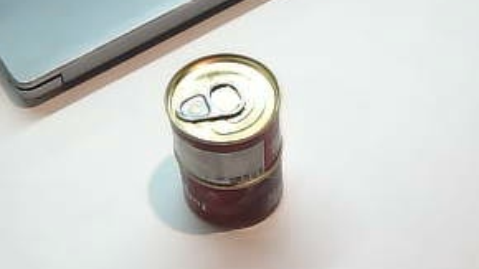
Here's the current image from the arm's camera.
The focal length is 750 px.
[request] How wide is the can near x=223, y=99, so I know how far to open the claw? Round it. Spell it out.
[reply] five centimetres
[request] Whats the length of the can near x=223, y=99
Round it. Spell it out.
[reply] nine centimetres
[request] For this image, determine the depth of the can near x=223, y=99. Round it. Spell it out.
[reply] thirty-five centimetres
